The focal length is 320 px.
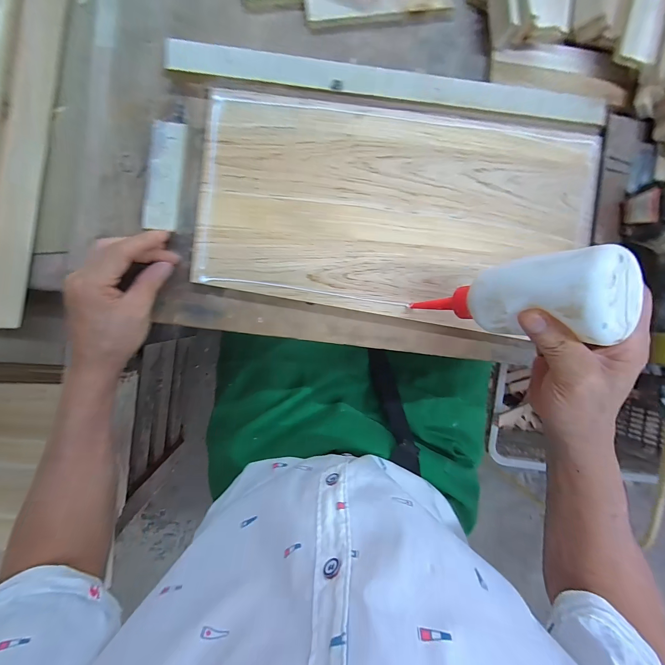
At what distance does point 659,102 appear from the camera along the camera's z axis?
0.352m

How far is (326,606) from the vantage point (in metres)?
0.182

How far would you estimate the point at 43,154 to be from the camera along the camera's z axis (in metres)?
0.331

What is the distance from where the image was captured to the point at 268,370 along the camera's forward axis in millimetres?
411

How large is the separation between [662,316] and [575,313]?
259 millimetres

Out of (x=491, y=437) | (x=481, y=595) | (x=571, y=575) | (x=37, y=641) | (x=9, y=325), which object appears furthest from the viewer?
(x=491, y=437)

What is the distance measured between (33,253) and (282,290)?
26.3 cm

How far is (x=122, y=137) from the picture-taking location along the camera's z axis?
317mm

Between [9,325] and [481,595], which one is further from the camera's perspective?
[9,325]

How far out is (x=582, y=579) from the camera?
26.0cm

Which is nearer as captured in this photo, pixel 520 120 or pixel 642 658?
pixel 642 658

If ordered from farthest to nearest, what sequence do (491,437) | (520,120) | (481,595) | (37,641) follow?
(491,437)
(520,120)
(37,641)
(481,595)

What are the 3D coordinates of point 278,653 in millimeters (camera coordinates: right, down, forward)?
(-29, 173, 172)

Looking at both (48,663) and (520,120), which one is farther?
(520,120)

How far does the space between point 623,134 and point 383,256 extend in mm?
305

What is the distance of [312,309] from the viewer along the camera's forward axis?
341 millimetres

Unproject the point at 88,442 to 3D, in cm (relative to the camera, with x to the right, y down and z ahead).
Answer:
(-22.3, 10.1, 29.1)

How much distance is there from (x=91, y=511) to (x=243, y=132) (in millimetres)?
394

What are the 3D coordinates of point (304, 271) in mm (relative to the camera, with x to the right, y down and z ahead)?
(-30, -64, 334)

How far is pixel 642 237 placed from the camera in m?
0.343

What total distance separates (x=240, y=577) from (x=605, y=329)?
29.3cm

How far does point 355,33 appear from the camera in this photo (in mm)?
339

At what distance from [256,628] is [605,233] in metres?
0.485
